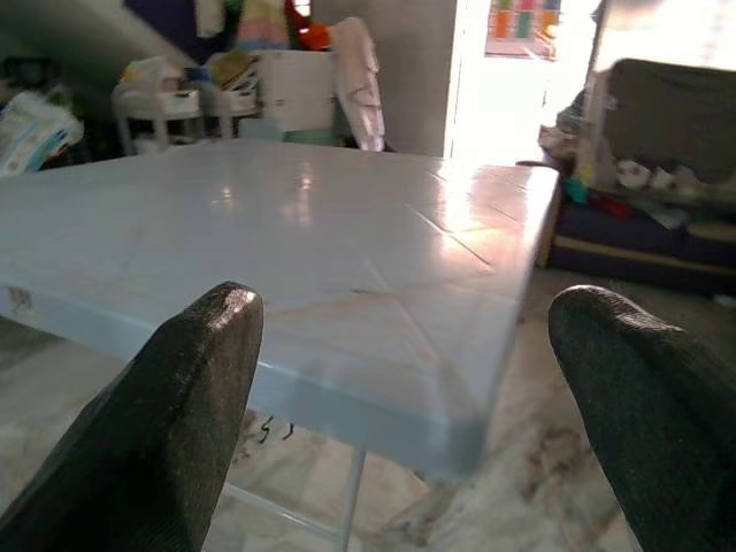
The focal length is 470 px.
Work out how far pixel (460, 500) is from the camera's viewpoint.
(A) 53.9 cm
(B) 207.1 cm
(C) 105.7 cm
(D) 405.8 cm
C
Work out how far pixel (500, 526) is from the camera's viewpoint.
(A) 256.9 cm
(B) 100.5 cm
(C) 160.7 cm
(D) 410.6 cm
B
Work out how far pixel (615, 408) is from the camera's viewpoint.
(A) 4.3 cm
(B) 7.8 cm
B
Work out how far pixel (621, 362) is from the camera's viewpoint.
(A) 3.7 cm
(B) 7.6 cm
B
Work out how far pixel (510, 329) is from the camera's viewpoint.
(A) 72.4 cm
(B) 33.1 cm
B
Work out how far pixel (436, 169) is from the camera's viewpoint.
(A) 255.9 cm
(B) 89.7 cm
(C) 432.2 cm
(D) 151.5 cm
B
